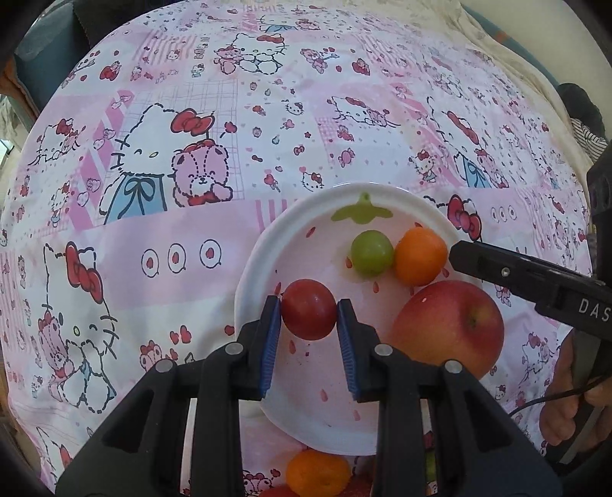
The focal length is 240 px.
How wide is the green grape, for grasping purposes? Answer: 3.1 cm
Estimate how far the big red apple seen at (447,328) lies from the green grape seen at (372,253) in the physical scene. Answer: 7.1 cm
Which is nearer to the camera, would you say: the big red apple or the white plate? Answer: the big red apple
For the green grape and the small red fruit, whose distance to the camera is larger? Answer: the green grape
